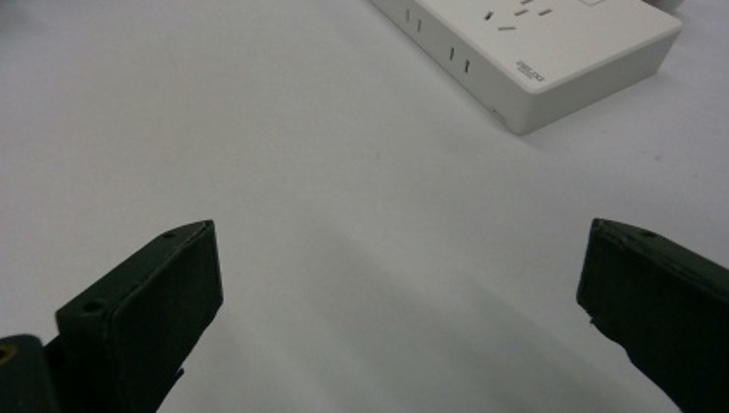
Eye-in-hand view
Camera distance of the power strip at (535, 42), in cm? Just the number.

17

